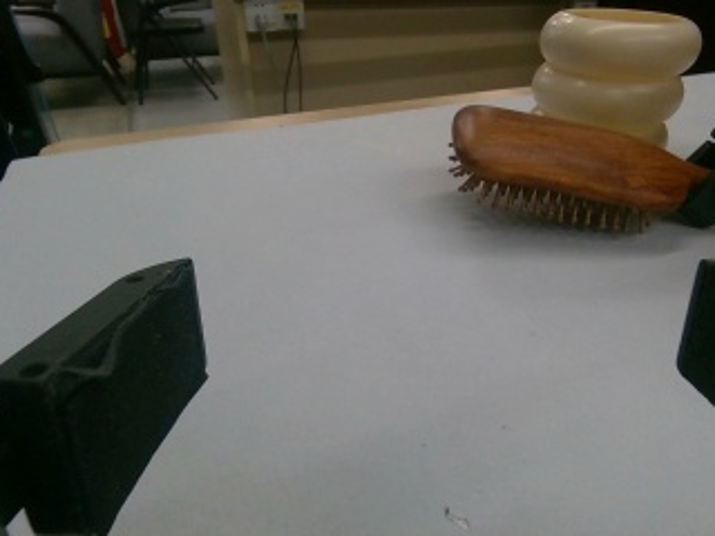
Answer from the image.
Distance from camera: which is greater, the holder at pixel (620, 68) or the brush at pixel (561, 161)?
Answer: the holder
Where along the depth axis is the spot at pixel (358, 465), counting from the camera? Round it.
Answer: approximately 15 cm
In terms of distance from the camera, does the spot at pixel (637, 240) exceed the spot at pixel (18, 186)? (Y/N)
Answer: N
